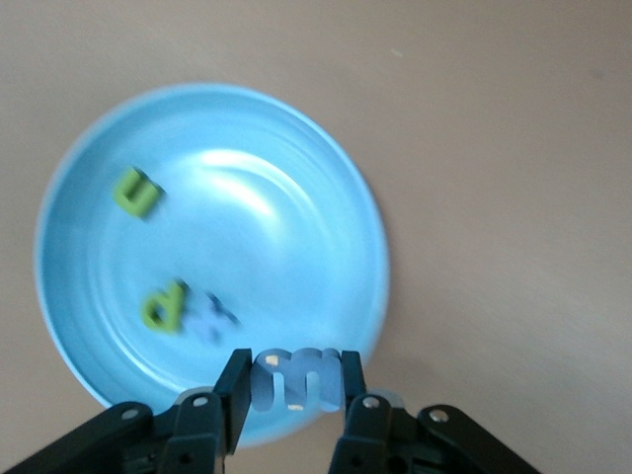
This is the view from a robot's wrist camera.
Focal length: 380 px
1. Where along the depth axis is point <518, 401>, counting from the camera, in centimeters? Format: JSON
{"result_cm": 22.5}
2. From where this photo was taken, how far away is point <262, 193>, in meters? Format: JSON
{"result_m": 0.228}
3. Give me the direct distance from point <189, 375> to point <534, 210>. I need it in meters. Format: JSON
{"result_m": 0.226}
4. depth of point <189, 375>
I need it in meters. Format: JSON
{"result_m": 0.231}
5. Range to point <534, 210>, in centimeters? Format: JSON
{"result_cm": 21.9}
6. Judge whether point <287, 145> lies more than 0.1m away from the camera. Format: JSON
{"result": true}
